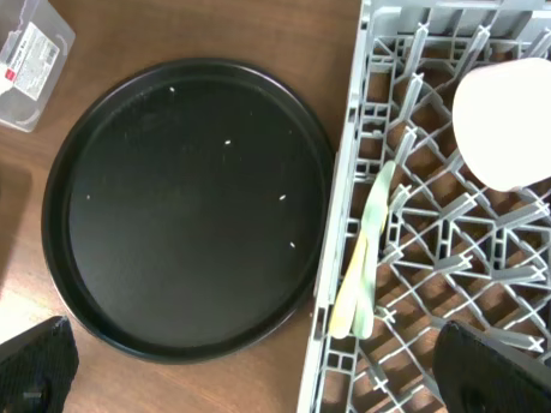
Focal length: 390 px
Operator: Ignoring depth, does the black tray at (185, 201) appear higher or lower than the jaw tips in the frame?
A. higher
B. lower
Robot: A
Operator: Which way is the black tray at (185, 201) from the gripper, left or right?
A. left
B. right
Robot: A
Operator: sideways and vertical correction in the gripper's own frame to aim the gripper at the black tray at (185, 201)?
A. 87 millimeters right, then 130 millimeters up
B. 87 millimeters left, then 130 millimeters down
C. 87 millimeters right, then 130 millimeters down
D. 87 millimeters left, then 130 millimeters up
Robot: B
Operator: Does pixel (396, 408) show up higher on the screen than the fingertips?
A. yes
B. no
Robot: B
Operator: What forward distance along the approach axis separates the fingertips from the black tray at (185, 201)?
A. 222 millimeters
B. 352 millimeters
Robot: B
